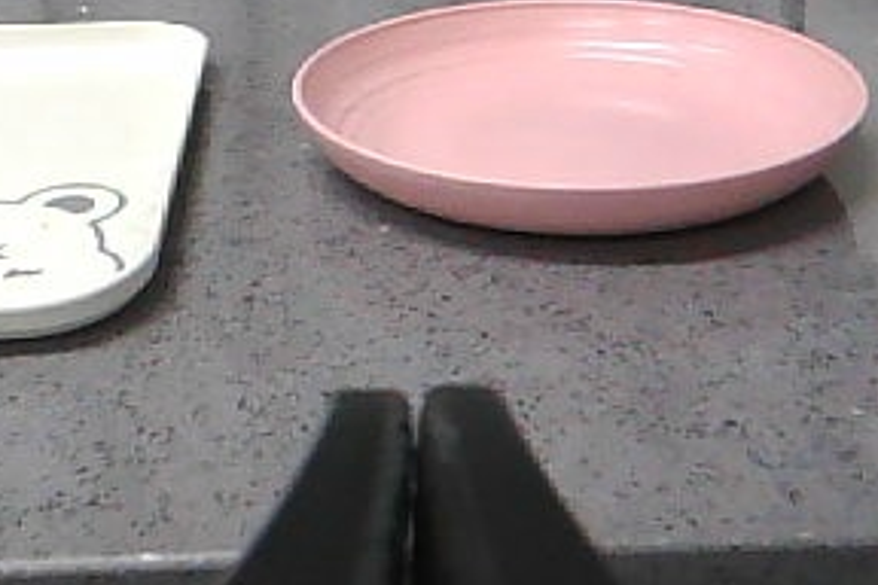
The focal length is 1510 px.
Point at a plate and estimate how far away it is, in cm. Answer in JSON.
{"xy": [583, 117], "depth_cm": 55.2}
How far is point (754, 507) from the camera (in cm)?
34.0
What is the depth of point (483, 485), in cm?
9.9
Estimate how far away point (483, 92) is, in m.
0.58
